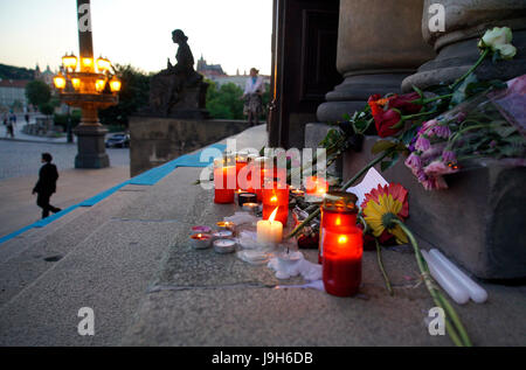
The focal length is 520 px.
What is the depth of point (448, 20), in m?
1.108
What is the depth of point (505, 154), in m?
0.883
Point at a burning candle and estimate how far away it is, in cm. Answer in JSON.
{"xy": [337, 215], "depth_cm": 87.1}
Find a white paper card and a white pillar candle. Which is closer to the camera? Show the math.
White paper card: pixel (367, 185), depth: about 123.6 cm
White pillar candle: pixel (461, 277), depth: about 86.2 cm
Comparison: 86.2 < 123.6
Answer: white pillar candle
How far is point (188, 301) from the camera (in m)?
0.808
